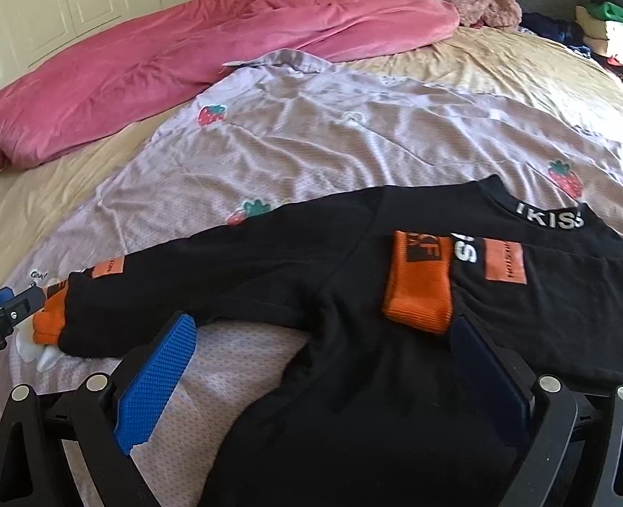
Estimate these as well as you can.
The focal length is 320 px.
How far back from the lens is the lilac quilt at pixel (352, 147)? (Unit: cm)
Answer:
37.0 centimetres.
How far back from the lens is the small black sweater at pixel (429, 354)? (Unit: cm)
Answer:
20.9 centimetres.
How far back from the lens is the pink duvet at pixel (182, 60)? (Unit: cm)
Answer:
59.8 centimetres.
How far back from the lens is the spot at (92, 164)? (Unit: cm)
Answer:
48.7 centimetres.
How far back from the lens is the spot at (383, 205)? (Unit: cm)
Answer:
29.9 centimetres.
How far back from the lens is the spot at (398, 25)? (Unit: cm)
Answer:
67.7 centimetres.
